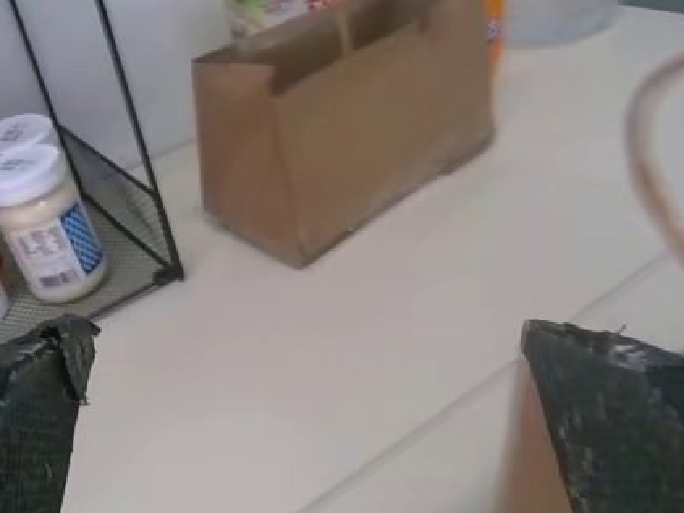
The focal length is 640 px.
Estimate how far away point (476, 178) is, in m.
0.495
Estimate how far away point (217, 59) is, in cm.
41.2
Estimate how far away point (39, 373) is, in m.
0.082
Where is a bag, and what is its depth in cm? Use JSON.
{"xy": [308, 152], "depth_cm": 39.7}
